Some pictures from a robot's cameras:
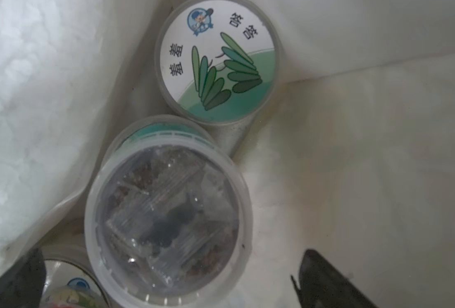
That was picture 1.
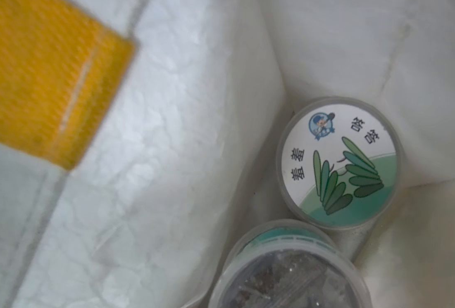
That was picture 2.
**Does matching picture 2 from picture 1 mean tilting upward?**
Yes.

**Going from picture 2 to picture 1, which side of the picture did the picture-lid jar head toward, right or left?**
Left.

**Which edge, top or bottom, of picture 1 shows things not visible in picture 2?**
Bottom.

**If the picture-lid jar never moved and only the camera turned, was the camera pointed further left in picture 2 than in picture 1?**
Yes.

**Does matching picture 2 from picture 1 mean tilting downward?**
No.

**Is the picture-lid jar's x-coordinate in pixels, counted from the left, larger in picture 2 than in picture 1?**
Yes.

